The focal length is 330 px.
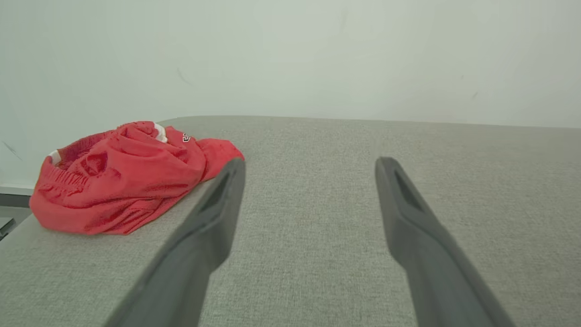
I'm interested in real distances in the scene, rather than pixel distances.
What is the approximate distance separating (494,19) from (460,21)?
60mm

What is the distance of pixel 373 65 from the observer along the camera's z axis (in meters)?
0.616

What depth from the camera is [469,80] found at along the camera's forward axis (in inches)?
23.86

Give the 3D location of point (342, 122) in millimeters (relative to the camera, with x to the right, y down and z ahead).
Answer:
(78, -61, 478)

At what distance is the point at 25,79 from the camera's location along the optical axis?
2.367 feet

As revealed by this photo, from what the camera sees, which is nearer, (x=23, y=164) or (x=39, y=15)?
(x=39, y=15)

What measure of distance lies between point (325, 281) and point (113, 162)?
8.28 inches

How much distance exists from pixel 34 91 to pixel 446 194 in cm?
85.7

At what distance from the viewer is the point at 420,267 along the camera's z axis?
2.96 inches

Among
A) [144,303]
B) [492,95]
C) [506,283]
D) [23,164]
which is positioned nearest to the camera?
[144,303]

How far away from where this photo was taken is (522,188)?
31.1 centimetres

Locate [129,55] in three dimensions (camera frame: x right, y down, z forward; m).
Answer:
(-0.326, -0.220, 0.667)

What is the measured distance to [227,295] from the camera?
23.5cm

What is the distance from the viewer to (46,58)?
693mm

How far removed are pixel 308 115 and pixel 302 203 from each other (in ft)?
1.293

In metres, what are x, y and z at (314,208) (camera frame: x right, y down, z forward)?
(0.023, 0.042, 0.301)

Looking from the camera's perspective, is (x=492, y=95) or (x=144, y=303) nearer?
(x=144, y=303)

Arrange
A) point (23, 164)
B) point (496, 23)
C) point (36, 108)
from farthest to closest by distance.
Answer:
1. point (23, 164)
2. point (36, 108)
3. point (496, 23)

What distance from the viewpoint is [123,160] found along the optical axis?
0.291 m

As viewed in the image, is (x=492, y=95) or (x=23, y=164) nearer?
(x=492, y=95)

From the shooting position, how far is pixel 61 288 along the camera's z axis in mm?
250

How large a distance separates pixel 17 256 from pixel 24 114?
0.636 m

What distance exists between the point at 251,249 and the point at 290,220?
0.143 ft
